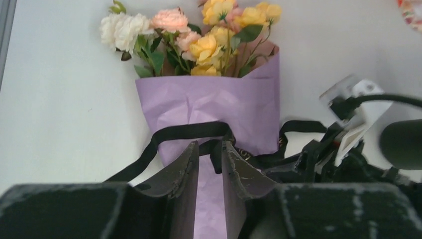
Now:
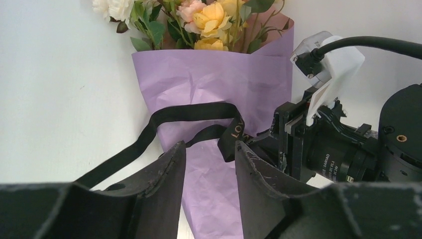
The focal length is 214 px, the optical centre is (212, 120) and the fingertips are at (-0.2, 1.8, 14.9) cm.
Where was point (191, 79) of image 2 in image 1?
[188, 102]
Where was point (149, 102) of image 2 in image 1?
[150, 123]
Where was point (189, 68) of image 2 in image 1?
[186, 92]
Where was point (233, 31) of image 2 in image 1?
[225, 58]
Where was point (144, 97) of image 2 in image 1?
[146, 119]
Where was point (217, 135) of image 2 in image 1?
[212, 151]
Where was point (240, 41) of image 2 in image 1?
[231, 66]
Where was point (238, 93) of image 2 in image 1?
[230, 113]
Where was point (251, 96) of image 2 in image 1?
[241, 115]
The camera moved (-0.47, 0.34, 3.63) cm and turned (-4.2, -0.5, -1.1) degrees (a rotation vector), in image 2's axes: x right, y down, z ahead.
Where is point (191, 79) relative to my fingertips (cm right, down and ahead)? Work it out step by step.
Match in image 1: (188, 102)
Lens distortion: small
With the camera's turn undone = (188, 102) rotated by (4.2, 0.5, 1.1) degrees = (190, 86)
Shift in y = 86 - 79 = 7 px, too small to triangulate
Depth by eye: about 31.1 cm
Right of the camera = (x - centre x) * depth / focal length = (191 - 212) * 31.1 / 214 = -3.1 cm
Down from the camera = (y - centre y) * depth / focal length = (79 - 120) * 31.1 / 214 = -6.0 cm
Offset = (right, down, depth) - fingertips = (-3.1, -6.0, 31.1) - (-0.2, 1.8, 14.9) = (-2.9, -7.8, 16.2) cm
Between the fingers? no
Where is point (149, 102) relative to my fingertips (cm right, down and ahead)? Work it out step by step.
Match in image 1: (150, 123)
Lens distortion: small
With the camera's turn undone = (150, 123) rotated by (4.2, 0.5, 1.1) degrees = (152, 106)
Shift in y = 106 - 102 = 4 px, too small to triangulate
Depth by eye: about 31.7 cm
Right of the camera = (x - centre x) * depth / focal length = (149 - 212) * 31.7 / 214 = -9.3 cm
Down from the camera = (y - centre y) * depth / focal length = (102 - 120) * 31.7 / 214 = -2.7 cm
Offset = (right, down, depth) - fingertips = (-9.3, -2.7, 31.7) - (-0.2, 1.8, 14.9) = (-9.1, -4.5, 16.8) cm
Between the fingers? no
